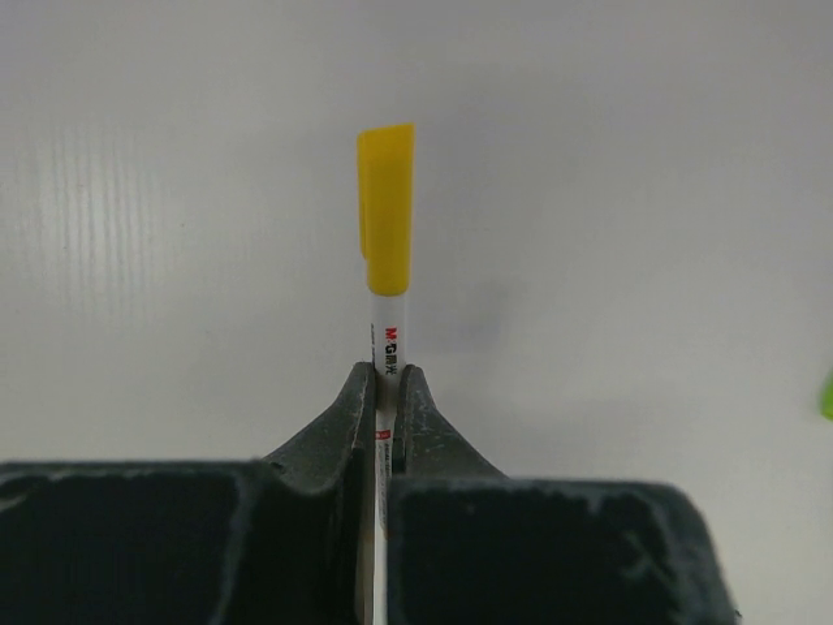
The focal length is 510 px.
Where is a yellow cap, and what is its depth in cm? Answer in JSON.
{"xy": [385, 149], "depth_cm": 11.2}
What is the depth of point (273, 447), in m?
0.22
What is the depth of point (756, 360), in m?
0.26
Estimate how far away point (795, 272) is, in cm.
26.8
